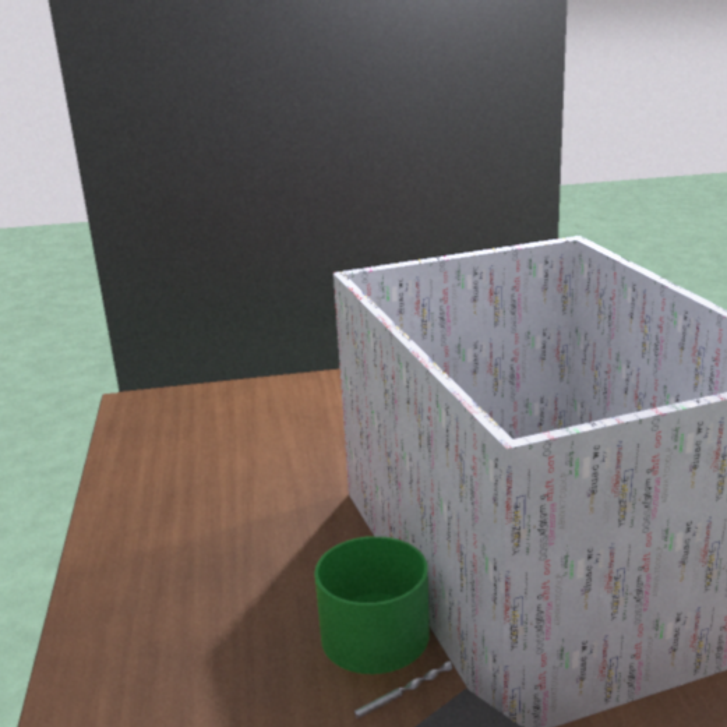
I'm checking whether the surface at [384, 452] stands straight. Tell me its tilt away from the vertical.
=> 0 degrees
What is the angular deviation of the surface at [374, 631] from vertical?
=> 0 degrees
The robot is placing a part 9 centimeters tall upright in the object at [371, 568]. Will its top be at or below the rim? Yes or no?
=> no
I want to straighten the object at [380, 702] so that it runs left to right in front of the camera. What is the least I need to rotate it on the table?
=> 32 degrees
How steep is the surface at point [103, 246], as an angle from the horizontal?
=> 90 degrees
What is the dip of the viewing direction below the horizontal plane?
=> 24 degrees
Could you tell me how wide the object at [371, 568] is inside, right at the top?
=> 6 centimeters
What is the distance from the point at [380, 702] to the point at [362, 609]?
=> 5 centimeters
